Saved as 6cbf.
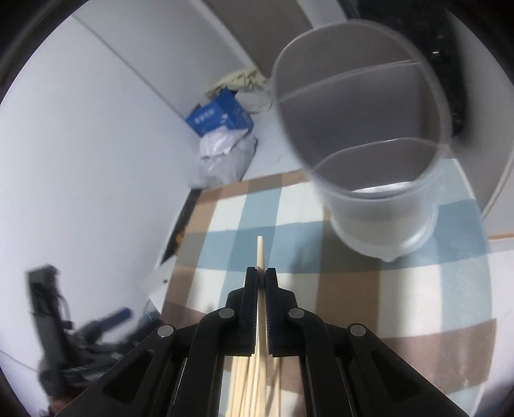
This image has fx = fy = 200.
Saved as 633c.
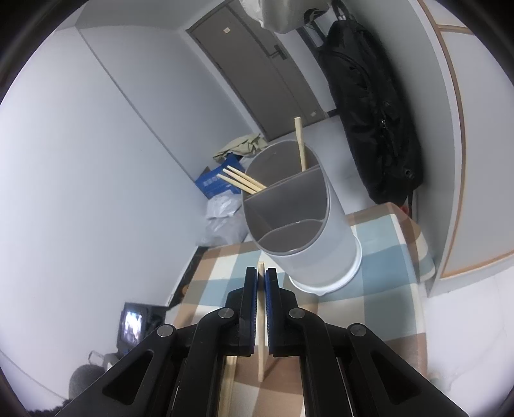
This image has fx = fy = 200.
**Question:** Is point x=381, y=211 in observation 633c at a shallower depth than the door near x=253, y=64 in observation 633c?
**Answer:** yes

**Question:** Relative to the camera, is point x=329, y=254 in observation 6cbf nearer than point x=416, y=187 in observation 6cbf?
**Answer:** no

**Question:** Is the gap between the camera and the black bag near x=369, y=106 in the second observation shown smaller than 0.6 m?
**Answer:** yes

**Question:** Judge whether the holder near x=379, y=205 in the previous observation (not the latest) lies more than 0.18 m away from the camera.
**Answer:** no

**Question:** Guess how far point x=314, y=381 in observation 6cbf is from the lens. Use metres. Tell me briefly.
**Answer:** Around 0.043 m.

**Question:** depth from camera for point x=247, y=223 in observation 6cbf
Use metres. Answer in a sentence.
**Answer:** It's roughly 0.259 m from the lens.

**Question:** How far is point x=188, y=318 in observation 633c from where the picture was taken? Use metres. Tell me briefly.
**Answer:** Depth: 0.326 m.

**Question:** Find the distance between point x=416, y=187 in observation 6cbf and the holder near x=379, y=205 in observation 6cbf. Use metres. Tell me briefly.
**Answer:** Roughly 0.022 m.

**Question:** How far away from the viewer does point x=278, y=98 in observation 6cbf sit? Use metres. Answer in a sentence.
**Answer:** Its depth is about 0.106 m.

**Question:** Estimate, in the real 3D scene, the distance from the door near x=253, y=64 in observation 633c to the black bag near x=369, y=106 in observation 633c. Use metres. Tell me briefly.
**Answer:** Looks like 2.116 m.

